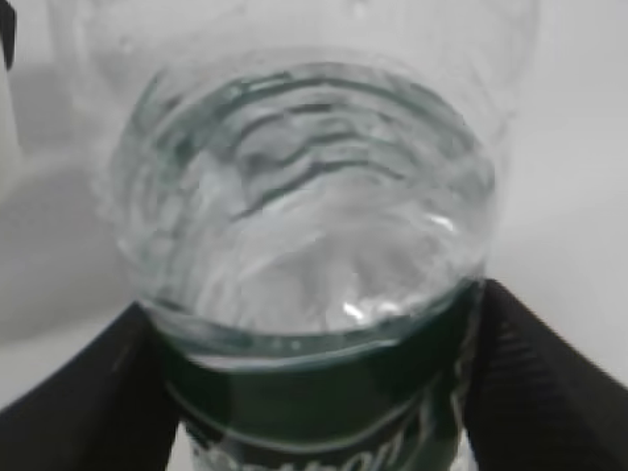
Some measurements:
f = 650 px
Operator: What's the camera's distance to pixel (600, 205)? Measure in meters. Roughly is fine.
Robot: Approx. 0.24 m.
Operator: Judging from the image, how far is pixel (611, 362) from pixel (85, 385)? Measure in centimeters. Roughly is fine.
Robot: Approx. 15 cm.
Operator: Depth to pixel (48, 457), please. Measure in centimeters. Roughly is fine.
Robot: Approx. 7 cm.
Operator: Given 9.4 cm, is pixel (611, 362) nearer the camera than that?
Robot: No.
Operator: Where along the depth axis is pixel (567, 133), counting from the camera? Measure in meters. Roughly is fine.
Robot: Approx. 0.28 m.
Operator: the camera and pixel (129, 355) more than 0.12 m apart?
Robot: No.
